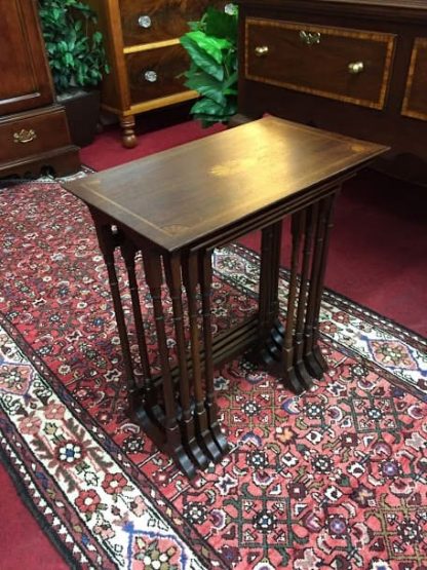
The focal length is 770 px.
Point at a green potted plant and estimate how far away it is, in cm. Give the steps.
Location: (212, 65)
Edge pixels: (212, 123), (214, 8)
Span in the image = √((214 - 212)² + (123 - 8)²) = 115 px
True span ≈ 38.9 cm
Distance from the camera = focal length · true span / span in the image = 770 · 38.9 / 115 = 260.5 cm
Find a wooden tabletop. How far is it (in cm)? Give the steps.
Location: (221, 179)
Edge pixels: (88, 203), (381, 145)
Span in the image = √((381 - 88)² + (203 - 145)²) = 299 px
True span ≈ 59.4 cm
Distance from the camera = focal length · true span / span in the image = 770 · 59.4 / 299 = 153.0 cm
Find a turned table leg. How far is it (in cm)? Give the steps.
Location: (165, 368)
Edge pixels: (149, 251), (188, 477)
Span in the image = √((188 - 149)² + (477 - 251)²) = 229 px
True span ≈ 47.2 cm
Distance from the camera = focal length · true span / span in the image = 770 · 47.2 / 229 = 158.7 cm
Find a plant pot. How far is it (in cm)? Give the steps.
Location: (81, 114)
Edge pixels: (79, 89), (84, 146)
Span in the image = √((84 - 79)² + (146 - 89)²) = 57 px
True span ≈ 23.1 cm
Distance from the camera = focal length · true span / span in the image = 770 · 23.1 / 57 = 312.1 cm
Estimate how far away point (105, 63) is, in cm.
308.7
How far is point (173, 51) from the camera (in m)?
3.202
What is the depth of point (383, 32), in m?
1.835
